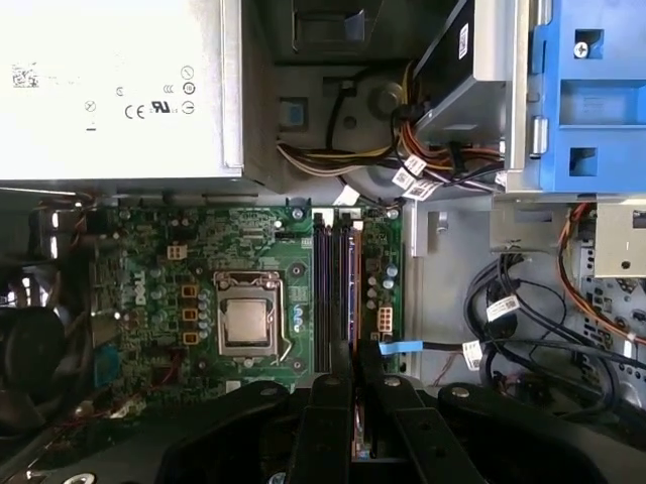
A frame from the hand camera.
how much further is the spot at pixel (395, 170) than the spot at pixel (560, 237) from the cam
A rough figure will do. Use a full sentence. The extra depth of the spot at pixel (395, 170) over the spot at pixel (560, 237) is 5 centimeters.
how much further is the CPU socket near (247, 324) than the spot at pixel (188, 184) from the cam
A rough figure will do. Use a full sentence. The extra depth of the CPU socket near (247, 324) over the spot at pixel (188, 184) is 11 centimeters.
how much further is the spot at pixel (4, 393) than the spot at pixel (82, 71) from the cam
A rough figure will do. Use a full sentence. The extra depth of the spot at pixel (4, 393) over the spot at pixel (82, 71) is 3 centimeters.
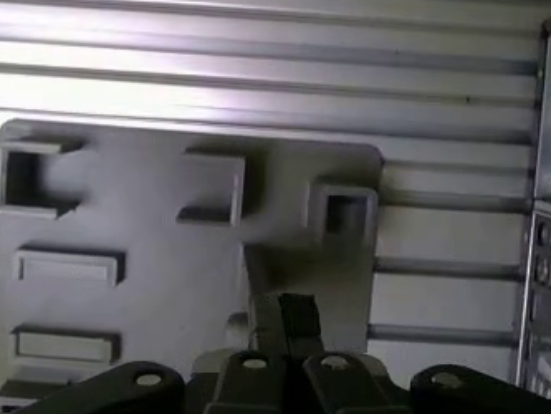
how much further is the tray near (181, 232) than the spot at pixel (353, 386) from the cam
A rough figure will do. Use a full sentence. The extra depth of the tray near (181, 232) over the spot at pixel (353, 386) is 25 centimeters.
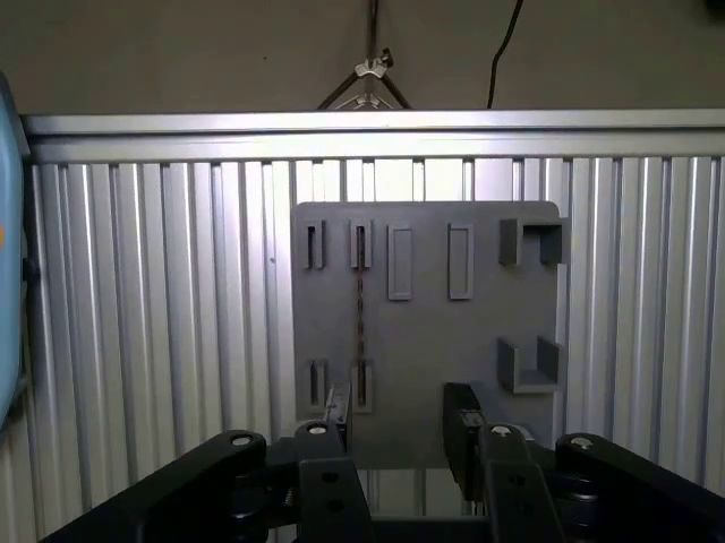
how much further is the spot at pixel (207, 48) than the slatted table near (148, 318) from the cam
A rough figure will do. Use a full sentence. The extra depth of the spot at pixel (207, 48) over the slatted table near (148, 318) is 70 centimeters.
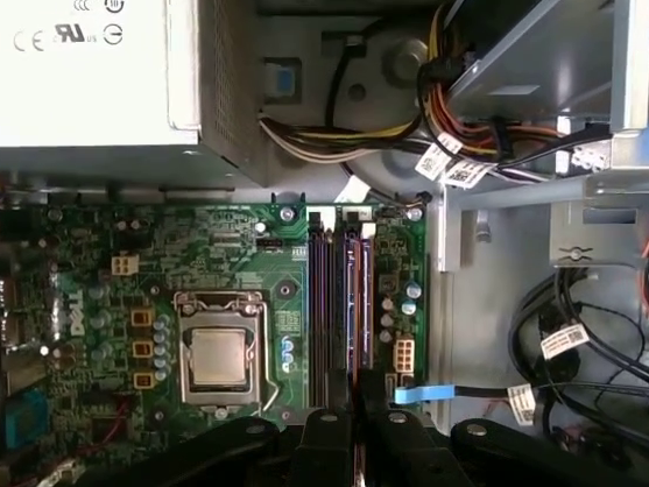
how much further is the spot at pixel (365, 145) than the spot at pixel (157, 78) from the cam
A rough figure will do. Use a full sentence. The extra depth of the spot at pixel (365, 145) over the spot at pixel (157, 78) is 14 centimeters.
